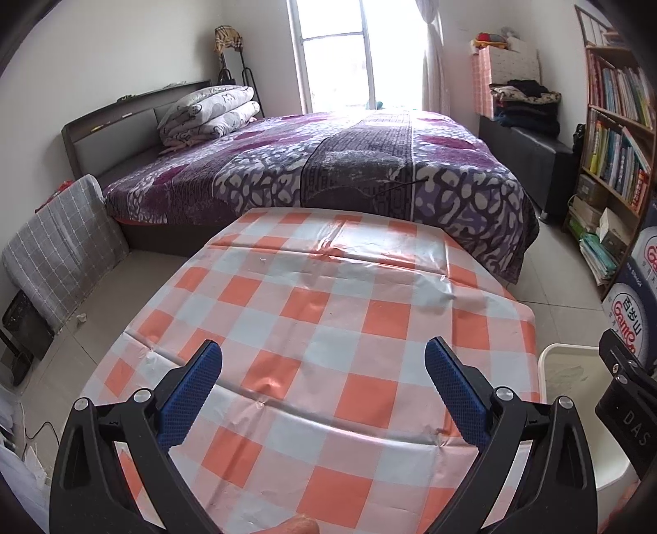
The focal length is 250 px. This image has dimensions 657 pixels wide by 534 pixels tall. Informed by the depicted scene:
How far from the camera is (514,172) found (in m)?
1.17

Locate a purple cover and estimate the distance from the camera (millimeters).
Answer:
(328, 164), 556 millimeters

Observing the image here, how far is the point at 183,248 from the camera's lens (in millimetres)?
918

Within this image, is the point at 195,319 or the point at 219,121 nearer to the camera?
the point at 195,319

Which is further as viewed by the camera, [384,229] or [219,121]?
[219,121]

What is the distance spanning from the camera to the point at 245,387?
260mm

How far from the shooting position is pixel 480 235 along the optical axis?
464 millimetres

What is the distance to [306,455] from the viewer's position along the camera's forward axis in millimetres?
197

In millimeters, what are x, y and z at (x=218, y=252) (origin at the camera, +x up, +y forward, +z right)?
(39, 462, -204)

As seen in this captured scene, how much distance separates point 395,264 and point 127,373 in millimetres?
448

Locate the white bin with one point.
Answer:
(566,361)

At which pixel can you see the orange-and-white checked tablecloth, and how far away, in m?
(312, 328), 0.317 m

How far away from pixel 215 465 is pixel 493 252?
0.59 metres

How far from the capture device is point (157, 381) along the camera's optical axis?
0.865 ft

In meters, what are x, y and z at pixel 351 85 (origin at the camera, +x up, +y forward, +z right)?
(1.882, 2.041, 0.280)

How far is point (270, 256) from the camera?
0.42m

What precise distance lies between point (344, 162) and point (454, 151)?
32.3 cm

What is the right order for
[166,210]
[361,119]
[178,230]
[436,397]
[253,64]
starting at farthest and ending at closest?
[253,64], [361,119], [178,230], [166,210], [436,397]

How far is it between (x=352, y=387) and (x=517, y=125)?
182.4 centimetres

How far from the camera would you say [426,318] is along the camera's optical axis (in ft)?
0.99
